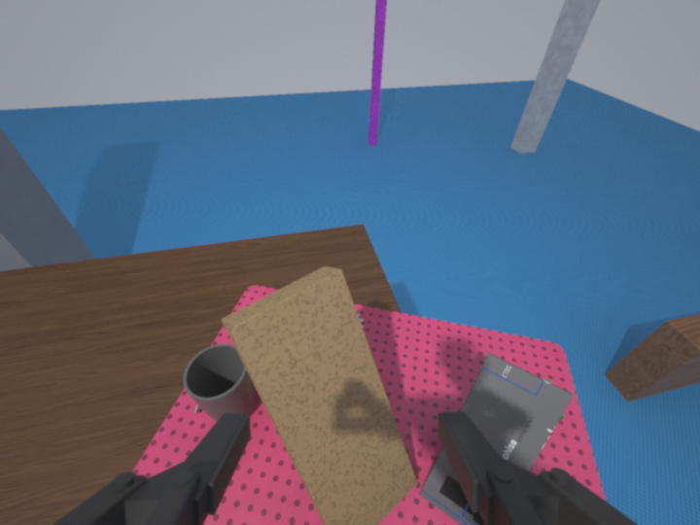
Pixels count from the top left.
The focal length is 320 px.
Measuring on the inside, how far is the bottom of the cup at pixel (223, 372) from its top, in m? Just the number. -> 0.086
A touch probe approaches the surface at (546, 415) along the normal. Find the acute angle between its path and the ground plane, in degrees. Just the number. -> 34
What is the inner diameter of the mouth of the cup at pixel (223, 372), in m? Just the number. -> 0.058
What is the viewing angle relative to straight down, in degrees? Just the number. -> 46
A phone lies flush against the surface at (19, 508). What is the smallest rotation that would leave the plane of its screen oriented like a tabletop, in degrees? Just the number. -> 0
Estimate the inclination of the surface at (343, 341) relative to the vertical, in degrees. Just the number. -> 32
